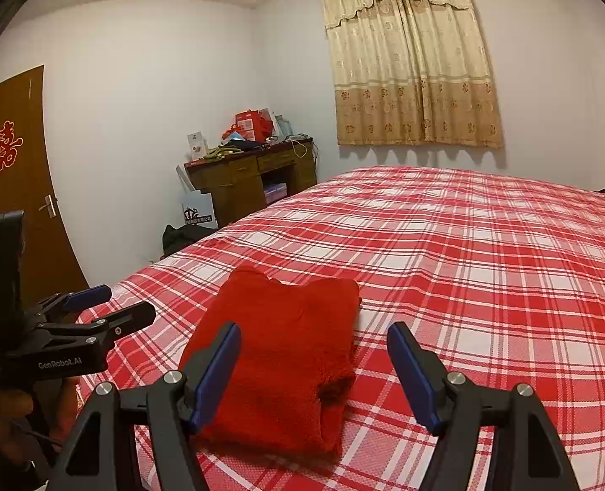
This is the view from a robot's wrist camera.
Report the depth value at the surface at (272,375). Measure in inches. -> 8.0 inches
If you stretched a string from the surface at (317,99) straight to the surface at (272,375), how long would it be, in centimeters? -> 263.9 centimeters
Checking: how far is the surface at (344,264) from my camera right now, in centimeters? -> 46.8 centimeters
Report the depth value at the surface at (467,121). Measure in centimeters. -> 156.3 centimeters
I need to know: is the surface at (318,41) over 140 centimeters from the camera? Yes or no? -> yes
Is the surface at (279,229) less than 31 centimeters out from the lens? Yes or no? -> no
